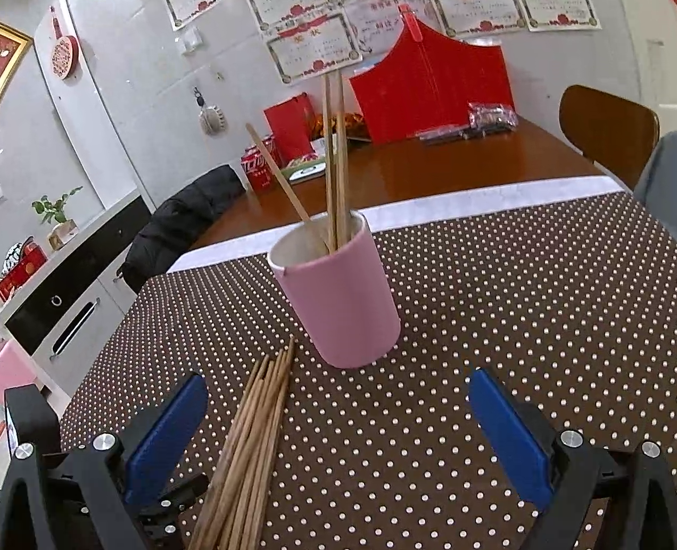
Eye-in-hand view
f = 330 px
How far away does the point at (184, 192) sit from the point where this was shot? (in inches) 33.0 in.
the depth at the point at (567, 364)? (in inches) 7.5 in.
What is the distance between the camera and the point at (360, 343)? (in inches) 10.1 in.
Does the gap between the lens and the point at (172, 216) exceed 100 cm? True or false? False.
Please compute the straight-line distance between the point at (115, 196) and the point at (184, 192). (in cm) 84.6 cm.
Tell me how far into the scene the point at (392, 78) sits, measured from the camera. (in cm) 71.2 cm.
